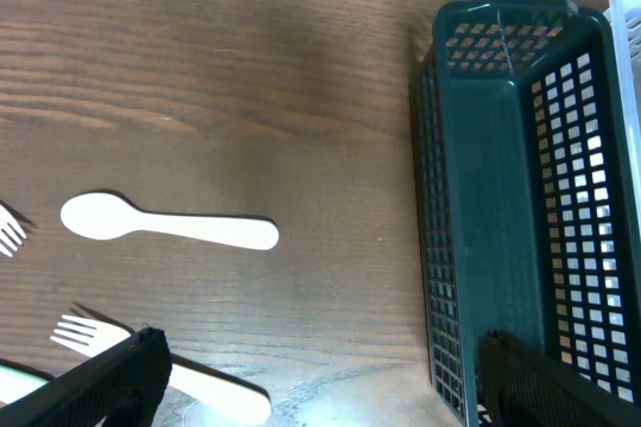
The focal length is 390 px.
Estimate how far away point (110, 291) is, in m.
0.283
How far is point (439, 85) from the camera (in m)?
0.242
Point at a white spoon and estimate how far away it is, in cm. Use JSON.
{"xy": [99, 217], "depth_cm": 28.7}
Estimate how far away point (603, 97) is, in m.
0.260
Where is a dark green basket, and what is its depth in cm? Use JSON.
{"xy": [534, 265], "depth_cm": 32.5}
